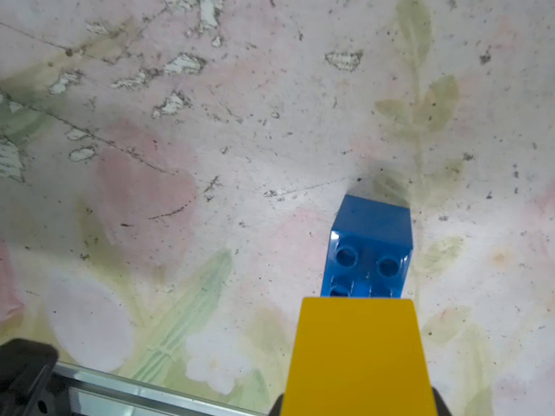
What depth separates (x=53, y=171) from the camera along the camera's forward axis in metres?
0.212

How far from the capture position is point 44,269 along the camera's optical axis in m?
0.239

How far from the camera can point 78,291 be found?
0.781 feet

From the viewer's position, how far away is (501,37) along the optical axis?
12.2 cm

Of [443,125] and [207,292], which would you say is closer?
[443,125]

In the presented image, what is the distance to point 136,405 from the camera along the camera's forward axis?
0.857 ft

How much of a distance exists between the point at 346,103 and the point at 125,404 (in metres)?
0.239

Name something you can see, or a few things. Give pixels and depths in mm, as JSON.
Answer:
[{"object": "square yellow studded plastic brick", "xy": [359, 354], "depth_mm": 81}]

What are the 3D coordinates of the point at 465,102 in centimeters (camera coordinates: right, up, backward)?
(7.9, 4.2, -13.4)

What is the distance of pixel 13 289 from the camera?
9.96 inches

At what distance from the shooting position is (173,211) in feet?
0.649

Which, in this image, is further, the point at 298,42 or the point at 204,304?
the point at 204,304

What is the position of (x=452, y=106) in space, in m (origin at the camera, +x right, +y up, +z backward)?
(0.074, 0.040, -0.136)

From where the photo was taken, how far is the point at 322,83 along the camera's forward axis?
151 millimetres

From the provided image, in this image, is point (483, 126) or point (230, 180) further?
point (230, 180)

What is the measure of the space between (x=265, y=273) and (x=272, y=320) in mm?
28

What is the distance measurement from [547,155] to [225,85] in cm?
14.4

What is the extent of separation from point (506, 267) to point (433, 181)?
5.4 cm
